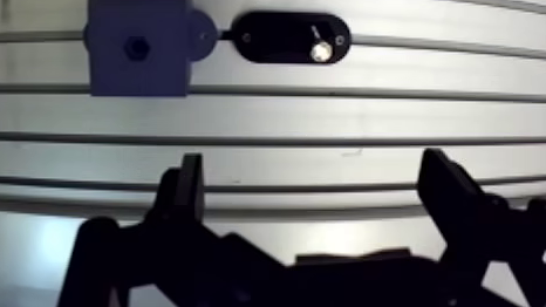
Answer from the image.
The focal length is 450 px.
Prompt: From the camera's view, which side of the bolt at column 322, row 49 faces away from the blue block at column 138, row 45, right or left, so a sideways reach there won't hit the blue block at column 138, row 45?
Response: right

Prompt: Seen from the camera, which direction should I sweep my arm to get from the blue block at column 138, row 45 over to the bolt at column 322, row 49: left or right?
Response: right

